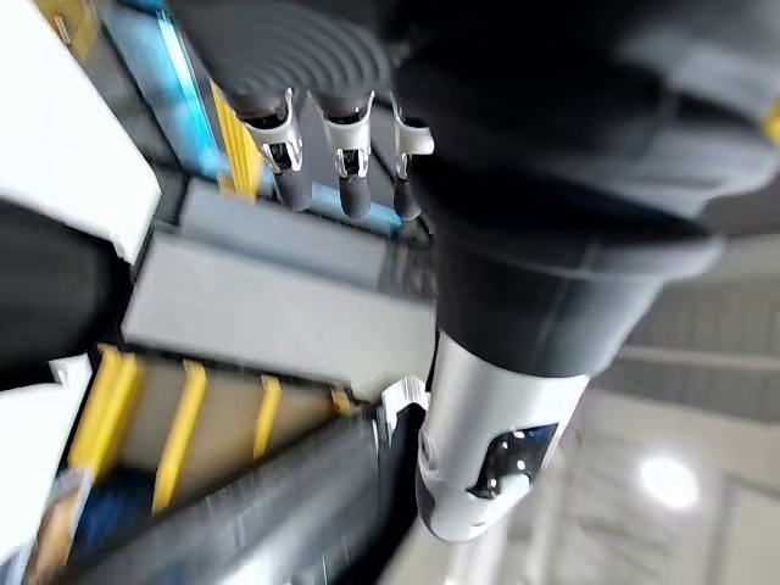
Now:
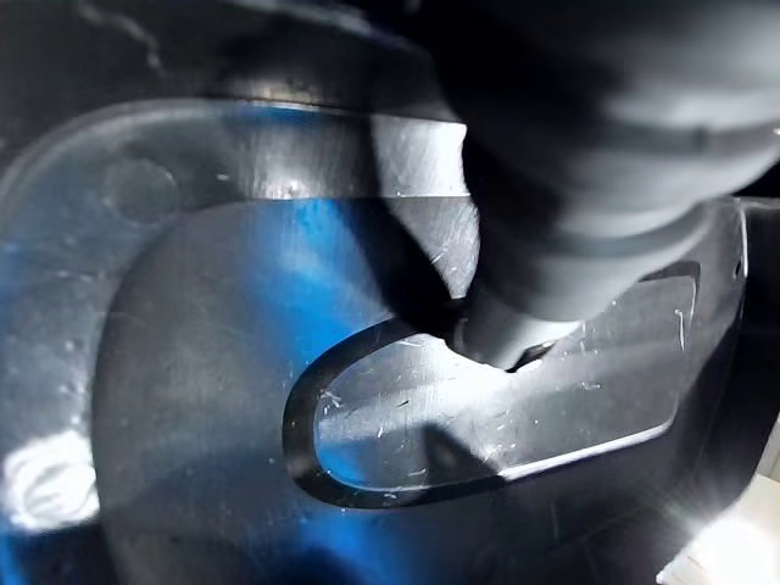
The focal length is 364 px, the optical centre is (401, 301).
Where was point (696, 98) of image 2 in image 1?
moved
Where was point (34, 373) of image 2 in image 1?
out of view
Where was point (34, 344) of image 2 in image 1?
out of view
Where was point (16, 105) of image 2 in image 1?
out of view
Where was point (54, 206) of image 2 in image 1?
out of view
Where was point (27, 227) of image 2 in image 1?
out of view
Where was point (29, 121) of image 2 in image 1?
out of view
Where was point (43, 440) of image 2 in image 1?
out of view
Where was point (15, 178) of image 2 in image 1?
out of view
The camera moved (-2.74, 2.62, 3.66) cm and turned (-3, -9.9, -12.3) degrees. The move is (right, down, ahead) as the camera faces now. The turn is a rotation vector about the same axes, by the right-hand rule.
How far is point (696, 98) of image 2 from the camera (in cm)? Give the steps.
In image 1: it moved, so can't triangulate
Estimated depth ≈ 7.2 cm
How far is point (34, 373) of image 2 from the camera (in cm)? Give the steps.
In image 1: out of view, so can't triangulate
Estimated depth ≈ 12.5 cm
